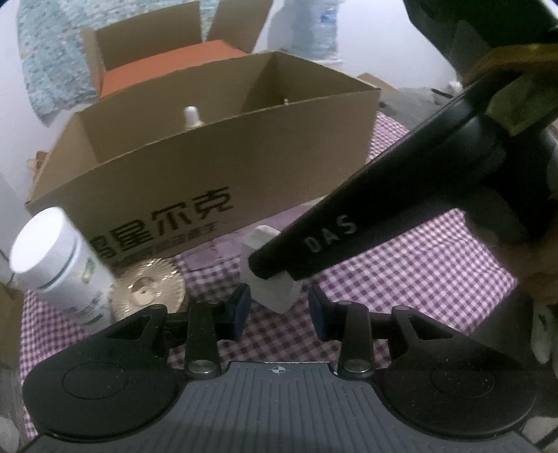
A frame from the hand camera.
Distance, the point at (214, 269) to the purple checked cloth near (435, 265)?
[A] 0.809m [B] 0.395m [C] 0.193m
[C]
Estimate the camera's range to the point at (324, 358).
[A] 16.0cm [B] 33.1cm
[A]
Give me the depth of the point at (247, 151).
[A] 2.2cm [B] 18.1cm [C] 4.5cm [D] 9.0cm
[B]
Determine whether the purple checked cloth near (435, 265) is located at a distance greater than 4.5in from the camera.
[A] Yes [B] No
[A]
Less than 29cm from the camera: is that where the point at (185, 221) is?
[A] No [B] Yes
[B]
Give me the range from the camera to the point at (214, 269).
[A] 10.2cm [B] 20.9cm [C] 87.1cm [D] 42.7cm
[B]
